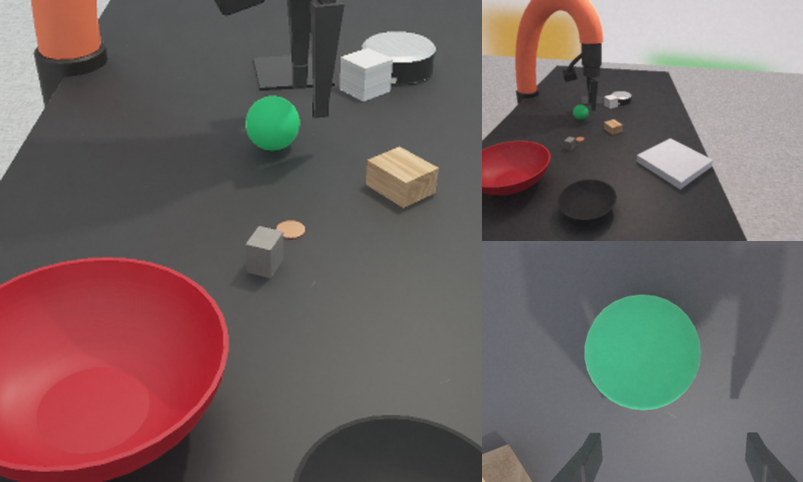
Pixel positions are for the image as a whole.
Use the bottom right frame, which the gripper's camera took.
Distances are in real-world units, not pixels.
* **the spot at <774, 374>–the spot at <505, 278> distance:** 0.16m.
* **3D distance between the ball at pixel <642, 352> and the spot at <495, 287>:** 0.11m.
* **the ball at pixel <642, 352> camera distance:** 0.10m.
* **point-to-point distance the spot at <633, 473>–the spot at <735, 397>:** 0.08m.
* **the spot at <619, 387> depth estimate:** 0.11m.
* **the spot at <633, 473> camera depth:** 0.18m.
